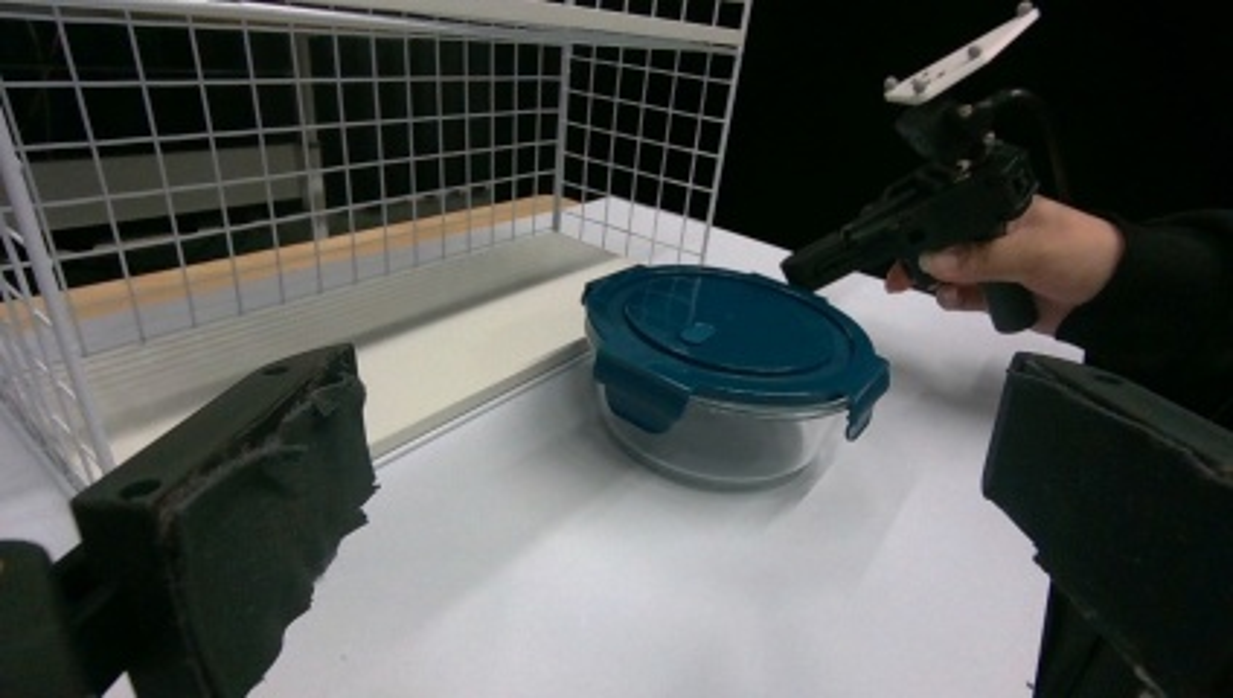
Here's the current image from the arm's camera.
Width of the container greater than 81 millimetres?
yes
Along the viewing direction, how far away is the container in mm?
287 millimetres
